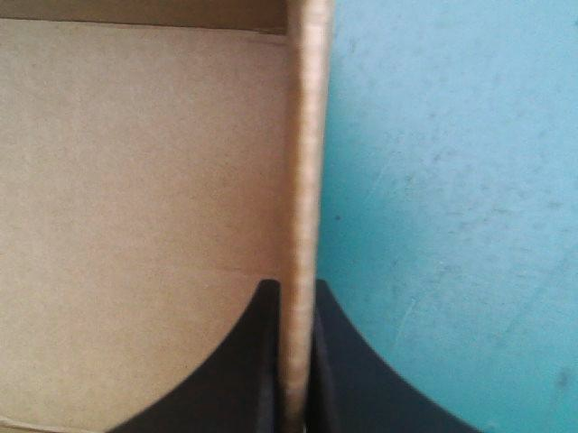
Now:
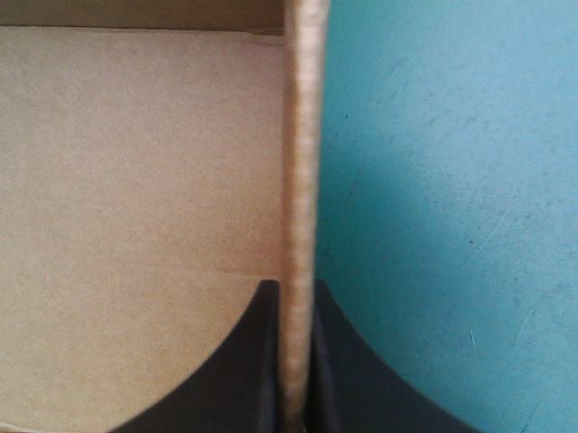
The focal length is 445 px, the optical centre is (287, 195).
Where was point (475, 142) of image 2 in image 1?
[329, 74]
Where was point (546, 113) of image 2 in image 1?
[424, 24]
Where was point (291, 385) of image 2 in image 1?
moved
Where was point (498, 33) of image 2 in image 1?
out of view
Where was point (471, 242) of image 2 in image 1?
[332, 219]
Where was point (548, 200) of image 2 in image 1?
[428, 154]
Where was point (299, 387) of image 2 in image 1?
moved
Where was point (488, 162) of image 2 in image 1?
[347, 104]
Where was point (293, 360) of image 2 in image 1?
moved
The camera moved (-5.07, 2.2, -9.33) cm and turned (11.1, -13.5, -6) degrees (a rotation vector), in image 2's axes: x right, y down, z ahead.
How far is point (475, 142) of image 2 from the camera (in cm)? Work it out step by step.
Same point in image 1: (329, 74)
Lens distortion: small
With the camera's turn undone = (329, 74) rotated by (-11.1, 13.5, 6) degrees = (445, 170)
Disparity in x = 445 - 475 = -30 px
Pixels from centre = 445 - 287 = 158 px
Depth = (focal length * move right - pixels from centre * move ahead) / disparity = (445 * (-5.07) - 158 * (-9.33)) / (-30) = (-2256.15 - (-1474.14)) / (-30) = -782.01 / (-30) = 26.1 cm
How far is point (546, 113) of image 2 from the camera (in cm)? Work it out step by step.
Same point in image 1: (424, 24)
Lens distortion: small
With the camera's turn undone = (424, 24) rotated by (-11.1, 13.5, 6) degrees = (553, 126)
Disparity in y = 126 - 113 = 13 px
Pixels from centre = 126 - 195 = -69 px
Depth = (focal length * move down - pixels from centre * move ahead) / disparity = (445 * 2.2 - (-69) * (-9.33)) / 13 = (979 - 643.77) / 13 = 335.23 / 13 = 25.8 cm
